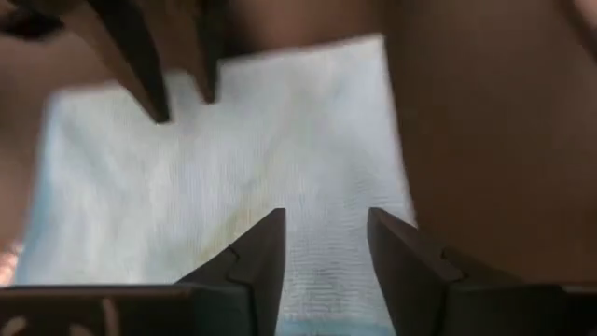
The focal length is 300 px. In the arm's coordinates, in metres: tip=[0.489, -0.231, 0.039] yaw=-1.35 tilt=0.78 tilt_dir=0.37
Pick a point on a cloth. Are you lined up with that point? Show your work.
Cloth: pixel (154, 191)
Spot straight below the gripper: (334, 241)
Error right in the picture: about -0.100 m
Error up in the picture: about 0.031 m
Picture right, in the arm's axes = (cos(yaw), sin(yaw)) = (cos(-1.35), sin(-1.35)) = (0.219, -0.976)
Picture up, in the arm's axes = (-sin(yaw), cos(yaw)) = (0.976, 0.219)
Move = error right * picture right + error up * picture up = -0.100 * (0.219, -0.976) + 0.031 * (0.976, 0.219) = (0.008, 0.104) m
Target = tip + move = (0.489, -0.231) + (0.008, 0.104) = (0.497, -0.127) m
Distance to move = sqrt(0.008^2 + 0.104^2) = 0.104 m
Lined up (within 0.02 m)? 0.104 >= 0.02, so no
